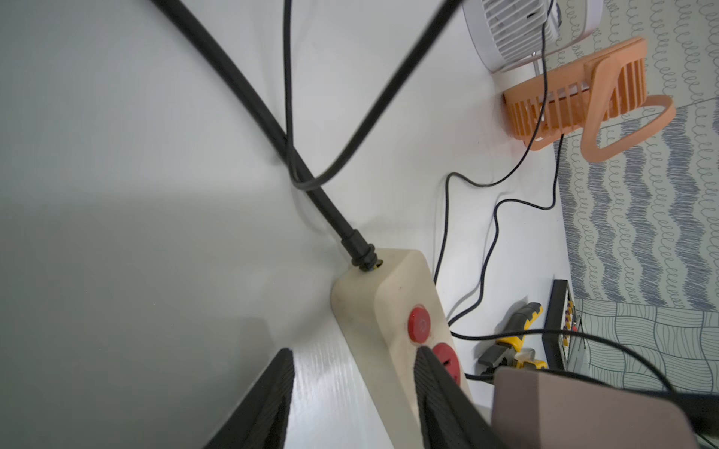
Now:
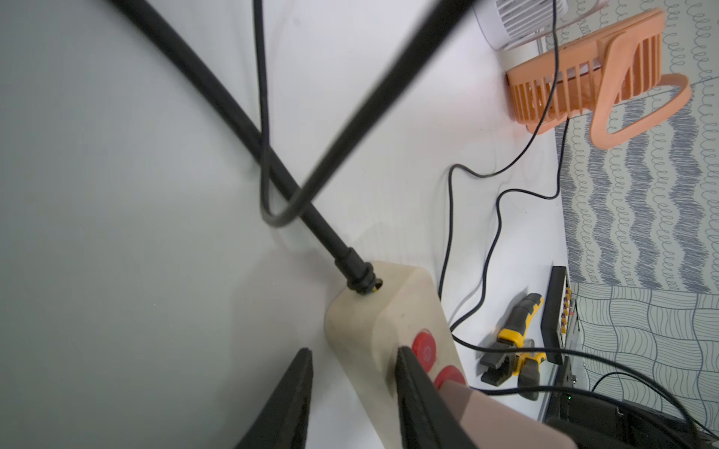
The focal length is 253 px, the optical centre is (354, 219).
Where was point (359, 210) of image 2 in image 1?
[363, 204]
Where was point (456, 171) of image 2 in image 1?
[453, 178]
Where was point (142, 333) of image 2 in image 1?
[185, 283]
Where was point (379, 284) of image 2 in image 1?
[379, 264]
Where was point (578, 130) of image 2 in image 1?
[576, 148]
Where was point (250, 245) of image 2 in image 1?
[271, 223]
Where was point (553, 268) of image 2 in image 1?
[554, 282]
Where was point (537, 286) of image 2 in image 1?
[537, 297]
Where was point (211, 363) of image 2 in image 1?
[236, 318]
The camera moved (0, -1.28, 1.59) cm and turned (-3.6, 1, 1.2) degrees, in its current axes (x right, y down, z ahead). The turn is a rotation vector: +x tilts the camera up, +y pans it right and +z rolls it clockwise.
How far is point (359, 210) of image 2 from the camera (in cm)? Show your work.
Same point in image 1: (363, 204)
Lens distortion: small
Corrected for the turn = (363, 204) rotated by (3.6, -1, -1.2) degrees = (358, 188)
Shift in y = 188 − 210 = -22 px
Pixels from centre = 188 − 219 = -31 px
Depth = (focal length × move down − pixels from centre × move ahead) ÷ shift = (253 × (-1.28) − (-31) × 1.59) ÷ (-22) = (-323.84 − (-49.29)) ÷ (-22) = -274.55 ÷ (-22) = 12.5 cm
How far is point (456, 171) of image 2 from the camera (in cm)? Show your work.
Same point in image 1: (453, 178)
Lens distortion: small
Corrected for the turn = (453, 178) rotated by (3.6, -1, -1.2) degrees = (448, 160)
Shift in y = 160 − 171 = -11 px
Pixels from centre = 160 − 219 = -59 px
Depth = (focal length × move down − pixels from centre × move ahead) ÷ shift = (253 × (-1.28) − (-59) × 1.59) ÷ (-11) = (-323.84 − (-93.81)) ÷ (-11) = -230.03 ÷ (-11) = 20.9 cm
